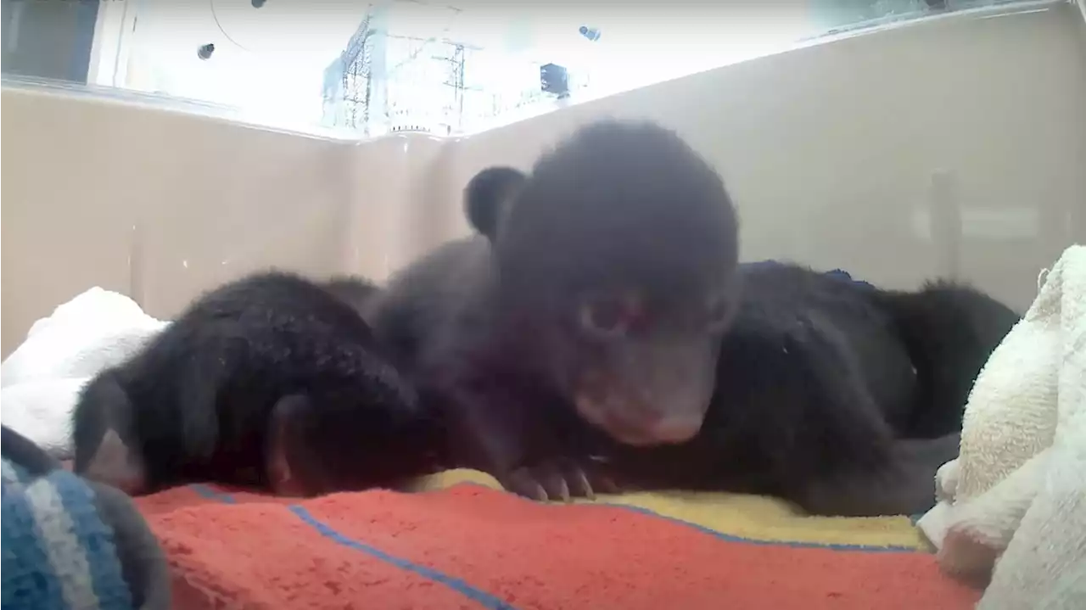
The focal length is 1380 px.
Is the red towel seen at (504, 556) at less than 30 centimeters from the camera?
No.
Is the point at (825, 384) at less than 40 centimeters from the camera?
No.
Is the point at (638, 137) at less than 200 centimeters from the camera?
Yes.
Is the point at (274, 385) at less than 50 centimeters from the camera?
No.
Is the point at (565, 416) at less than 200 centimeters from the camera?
Yes.
